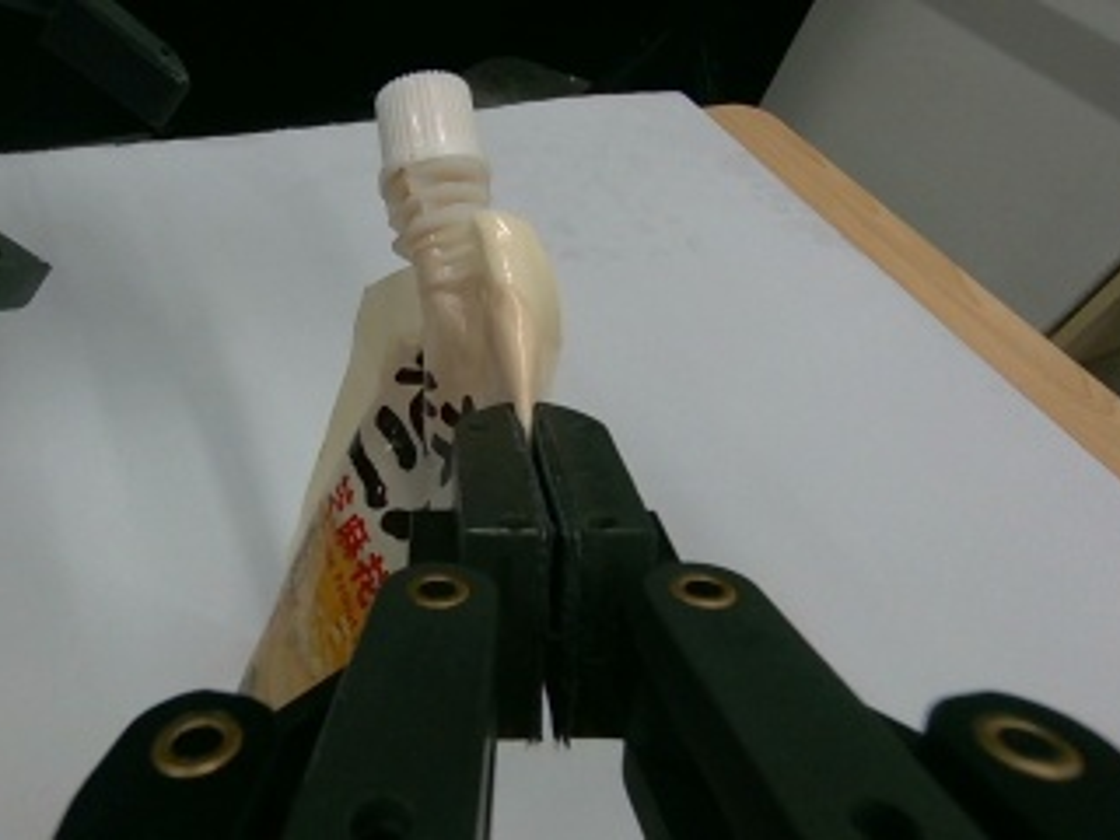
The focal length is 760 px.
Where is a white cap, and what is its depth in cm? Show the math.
Pixel: (425, 103)
Endpoints: (380, 124), (470, 111)
Span in the image = √((470 - 380)² + (124 - 111)²) = 91 px
Physical span ≈ 1.6 cm
Depth = focal length × physical span / span in the image = 760 × 1.6 / 91 = 13.4 cm
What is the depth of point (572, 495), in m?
0.084
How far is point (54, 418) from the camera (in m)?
0.263
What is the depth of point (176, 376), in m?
0.283
